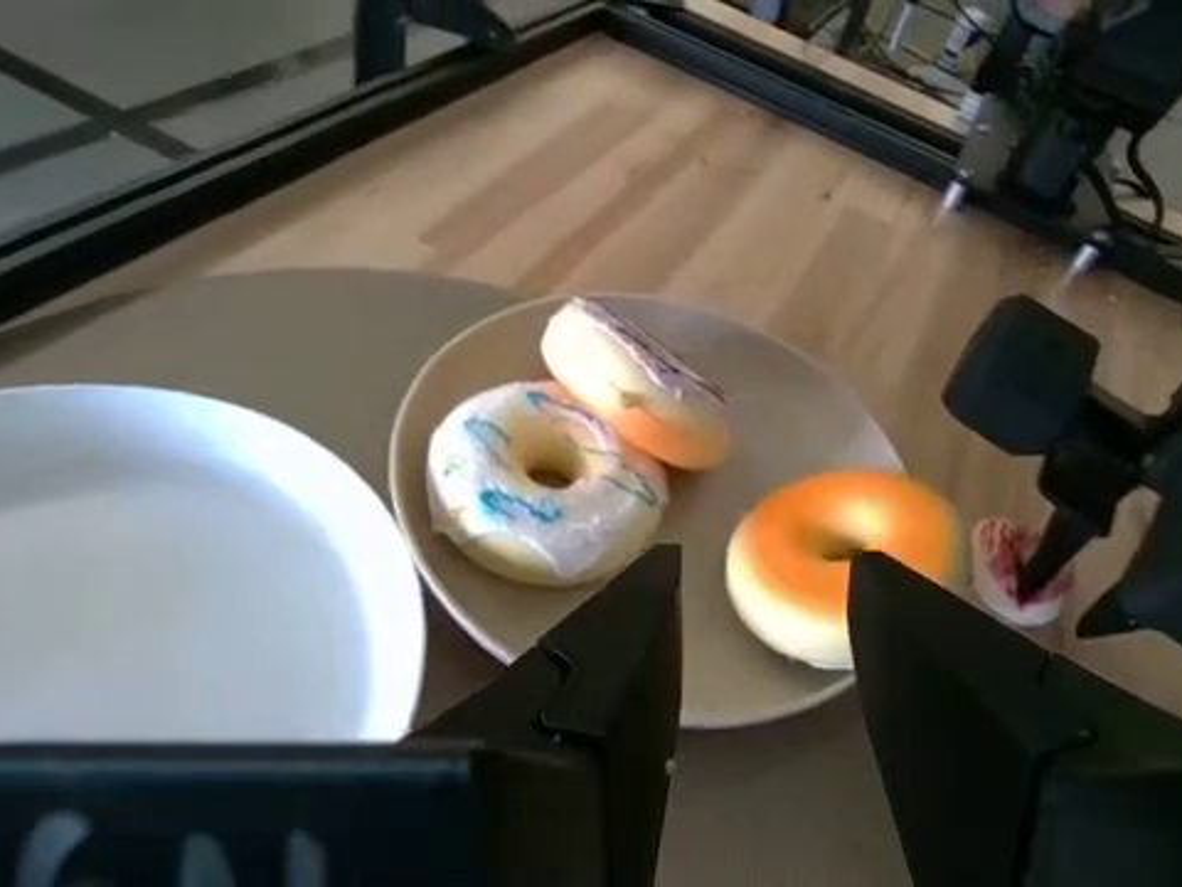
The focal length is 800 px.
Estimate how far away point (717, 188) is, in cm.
52.8
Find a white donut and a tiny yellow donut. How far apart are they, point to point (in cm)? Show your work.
White donut: at (547, 494), depth ≈ 26.5 cm
Tiny yellow donut: at (843, 513), depth ≈ 28.6 cm
Offset across the image ≈ 10.2 cm
Depth offset = 28.6 − 26.5 = 2.1 cm
Distance = √(offset across the image² + depth offset²) = √(10.2² + 2.1²) = 10.4 cm
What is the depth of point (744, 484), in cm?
33.5
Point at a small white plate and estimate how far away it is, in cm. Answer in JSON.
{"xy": [171, 587], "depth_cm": 24.5}
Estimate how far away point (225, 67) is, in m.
2.208
